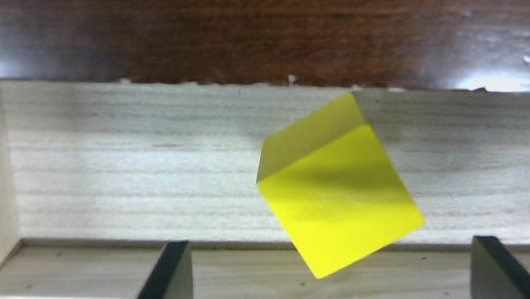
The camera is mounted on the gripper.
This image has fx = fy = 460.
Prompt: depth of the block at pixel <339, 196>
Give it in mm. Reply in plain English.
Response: The block at pixel <339, 196> has a depth from the camera of 178 mm.

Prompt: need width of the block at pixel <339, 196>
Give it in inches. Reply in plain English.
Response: Width-wise, the block at pixel <339, 196> comes in at 2.0 in.

